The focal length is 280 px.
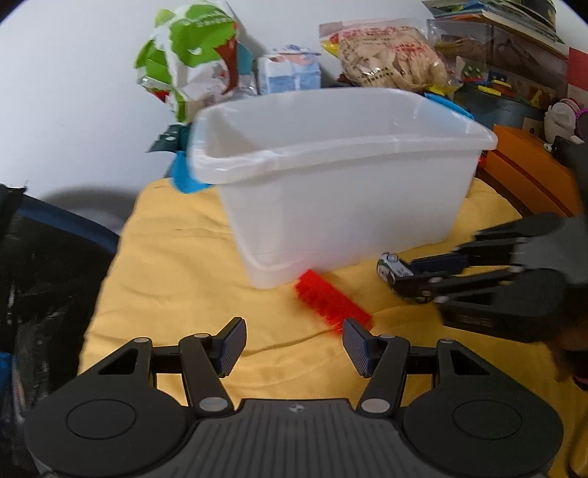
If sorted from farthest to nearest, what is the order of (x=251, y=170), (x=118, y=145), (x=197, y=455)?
(x=118, y=145)
(x=251, y=170)
(x=197, y=455)

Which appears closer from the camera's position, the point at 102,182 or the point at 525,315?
the point at 525,315

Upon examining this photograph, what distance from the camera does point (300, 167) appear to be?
0.172 meters

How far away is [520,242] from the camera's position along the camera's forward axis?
14.6cm

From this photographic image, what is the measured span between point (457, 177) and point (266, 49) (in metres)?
0.552

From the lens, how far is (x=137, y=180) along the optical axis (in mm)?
676

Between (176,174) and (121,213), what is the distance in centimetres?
69.0

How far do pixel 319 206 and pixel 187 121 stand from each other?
36.0 centimetres

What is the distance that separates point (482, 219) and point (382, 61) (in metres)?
0.356

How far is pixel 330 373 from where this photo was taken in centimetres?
19.7

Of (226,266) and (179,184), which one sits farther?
(226,266)

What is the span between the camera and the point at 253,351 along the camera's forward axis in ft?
0.703

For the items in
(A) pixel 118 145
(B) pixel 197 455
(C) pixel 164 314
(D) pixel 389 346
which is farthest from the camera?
(A) pixel 118 145

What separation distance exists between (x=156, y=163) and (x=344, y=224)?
2.132 feet

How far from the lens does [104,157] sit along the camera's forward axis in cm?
59.6

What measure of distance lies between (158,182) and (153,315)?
0.287 m

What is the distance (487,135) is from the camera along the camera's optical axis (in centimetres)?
19.2

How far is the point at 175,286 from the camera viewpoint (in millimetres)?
268

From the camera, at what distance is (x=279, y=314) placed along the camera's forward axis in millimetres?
241

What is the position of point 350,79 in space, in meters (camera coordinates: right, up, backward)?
(0.112, 0.363, -0.453)

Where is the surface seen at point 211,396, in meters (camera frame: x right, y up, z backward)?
(-0.022, -0.035, -0.063)

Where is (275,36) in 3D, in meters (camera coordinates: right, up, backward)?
(-0.044, 0.522, -0.479)

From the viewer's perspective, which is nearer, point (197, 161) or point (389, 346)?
point (389, 346)
